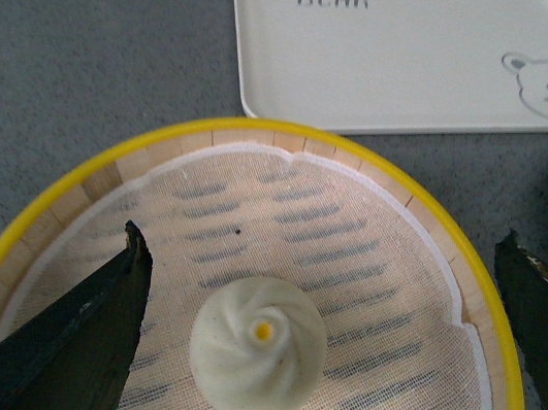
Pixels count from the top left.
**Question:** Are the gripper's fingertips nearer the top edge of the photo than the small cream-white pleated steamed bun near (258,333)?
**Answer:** yes

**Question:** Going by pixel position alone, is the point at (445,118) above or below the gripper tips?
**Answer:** above

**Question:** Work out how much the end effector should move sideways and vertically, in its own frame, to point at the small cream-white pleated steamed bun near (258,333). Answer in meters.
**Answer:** left: 0.018; down: 0.064

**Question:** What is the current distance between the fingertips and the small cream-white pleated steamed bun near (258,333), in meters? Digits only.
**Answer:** 0.072

